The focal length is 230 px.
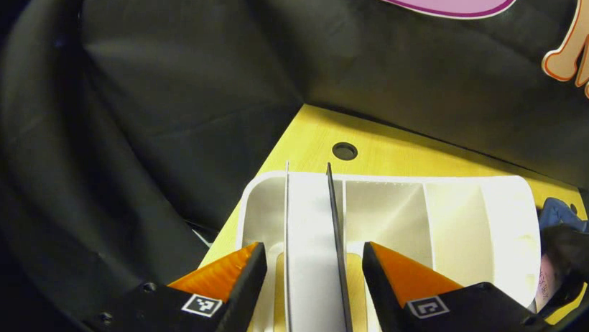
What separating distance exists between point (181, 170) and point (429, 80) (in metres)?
0.539

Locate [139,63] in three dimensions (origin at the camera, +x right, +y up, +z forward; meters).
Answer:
(-0.305, 0.208, 0.325)

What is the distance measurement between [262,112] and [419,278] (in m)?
0.445

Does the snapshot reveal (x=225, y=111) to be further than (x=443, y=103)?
Yes

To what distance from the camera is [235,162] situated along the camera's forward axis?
52.1 centimetres

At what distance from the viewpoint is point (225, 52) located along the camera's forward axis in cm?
34.7

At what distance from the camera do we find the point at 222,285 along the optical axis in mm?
89

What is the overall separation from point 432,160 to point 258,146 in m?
0.391

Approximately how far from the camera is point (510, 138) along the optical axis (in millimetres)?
305

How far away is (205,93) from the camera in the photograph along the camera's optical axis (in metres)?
0.403

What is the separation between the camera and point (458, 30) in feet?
0.604

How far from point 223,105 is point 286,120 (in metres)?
0.139

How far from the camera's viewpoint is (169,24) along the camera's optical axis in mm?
278

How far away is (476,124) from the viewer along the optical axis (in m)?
0.317

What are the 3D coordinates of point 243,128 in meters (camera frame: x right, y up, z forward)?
(-0.110, 0.088, 0.481)

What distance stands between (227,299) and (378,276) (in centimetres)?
7.2

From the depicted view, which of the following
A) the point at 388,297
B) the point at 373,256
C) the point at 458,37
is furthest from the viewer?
the point at 458,37

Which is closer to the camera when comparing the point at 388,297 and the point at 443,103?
the point at 388,297

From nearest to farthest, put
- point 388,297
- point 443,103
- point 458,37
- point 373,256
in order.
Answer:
point 388,297, point 373,256, point 458,37, point 443,103

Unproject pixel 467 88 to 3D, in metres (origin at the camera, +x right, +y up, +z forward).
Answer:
(0.259, 0.131, 0.257)

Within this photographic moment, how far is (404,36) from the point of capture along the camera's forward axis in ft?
0.766

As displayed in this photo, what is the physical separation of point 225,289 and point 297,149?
39.3 cm

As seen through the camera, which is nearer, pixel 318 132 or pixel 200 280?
pixel 200 280
